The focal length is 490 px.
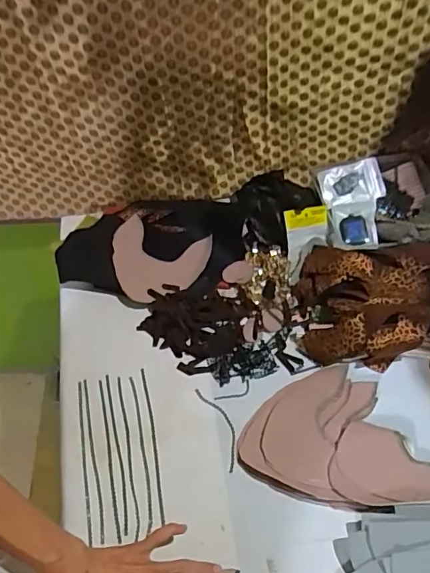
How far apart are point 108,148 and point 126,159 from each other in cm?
4.2

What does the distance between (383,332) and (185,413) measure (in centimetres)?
30.3

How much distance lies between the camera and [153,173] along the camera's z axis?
102.3 cm

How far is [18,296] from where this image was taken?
1315 mm

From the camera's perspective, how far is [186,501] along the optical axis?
0.608 metres

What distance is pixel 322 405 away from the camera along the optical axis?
0.697 meters

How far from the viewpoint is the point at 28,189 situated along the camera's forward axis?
1019 mm

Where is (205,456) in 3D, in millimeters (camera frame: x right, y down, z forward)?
(-17, 241, 650)

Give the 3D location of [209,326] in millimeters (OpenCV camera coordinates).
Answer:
(-15, 74, 787)

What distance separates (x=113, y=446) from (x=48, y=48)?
0.628 metres

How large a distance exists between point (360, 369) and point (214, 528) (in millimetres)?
317

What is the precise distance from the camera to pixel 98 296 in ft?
2.657

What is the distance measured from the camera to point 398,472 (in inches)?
25.19

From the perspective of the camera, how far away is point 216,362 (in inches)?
29.37

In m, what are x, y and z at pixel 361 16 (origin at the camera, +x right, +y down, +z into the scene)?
(0.206, -0.385, 0.837)

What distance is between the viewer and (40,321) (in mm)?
1398
